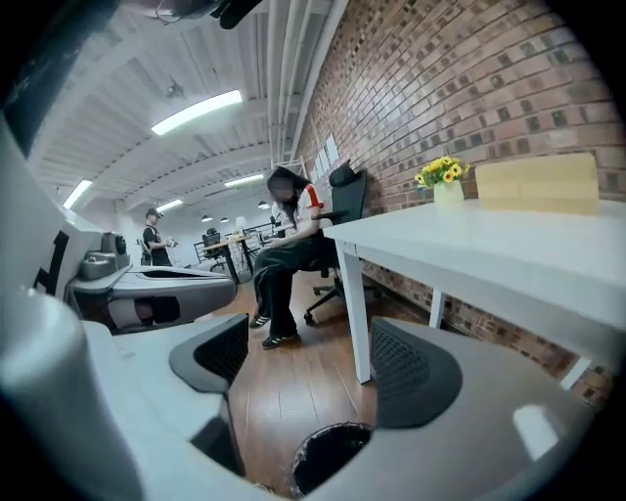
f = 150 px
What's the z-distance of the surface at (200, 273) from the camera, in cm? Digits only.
11.7
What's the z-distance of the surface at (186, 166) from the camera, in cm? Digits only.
262.1
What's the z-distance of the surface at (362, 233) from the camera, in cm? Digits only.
24.8
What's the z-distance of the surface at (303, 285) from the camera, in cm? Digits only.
172.2
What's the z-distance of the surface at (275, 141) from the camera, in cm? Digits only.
249.3
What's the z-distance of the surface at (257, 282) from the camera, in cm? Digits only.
86.2
